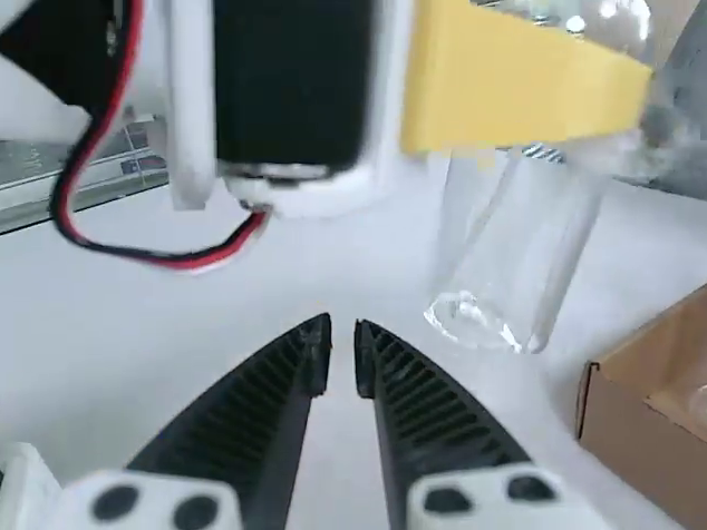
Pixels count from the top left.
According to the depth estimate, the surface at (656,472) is twenty-two centimetres from the camera.
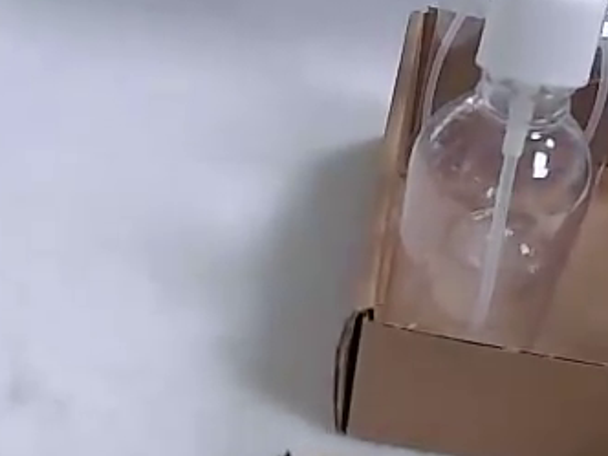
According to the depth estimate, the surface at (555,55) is seventeen centimetres from the camera.
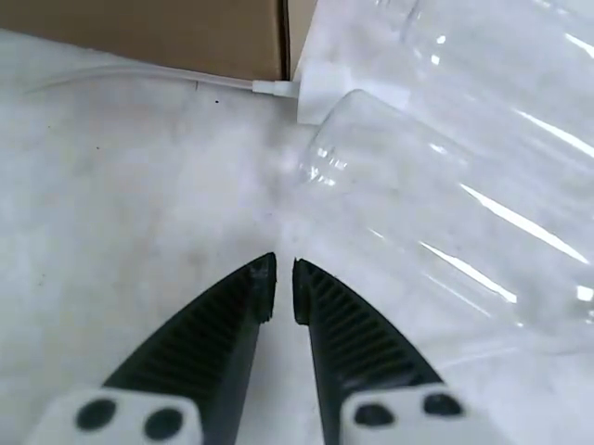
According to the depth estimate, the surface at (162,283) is fifteen centimetres from the camera.
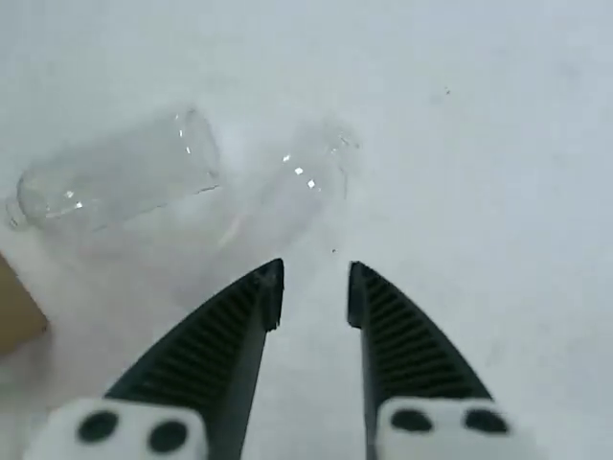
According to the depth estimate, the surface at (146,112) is twenty-three centimetres from the camera.
